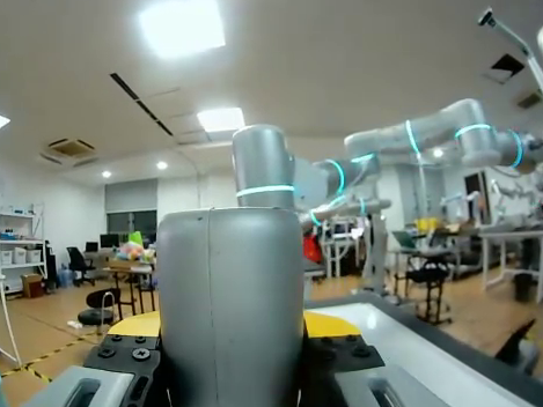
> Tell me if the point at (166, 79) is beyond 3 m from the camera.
no
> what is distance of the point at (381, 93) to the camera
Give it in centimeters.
272.7
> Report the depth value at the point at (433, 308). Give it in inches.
79.7
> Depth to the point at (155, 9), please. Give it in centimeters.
118.5
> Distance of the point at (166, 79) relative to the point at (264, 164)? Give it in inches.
94.0
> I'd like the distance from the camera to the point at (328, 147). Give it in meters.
4.557
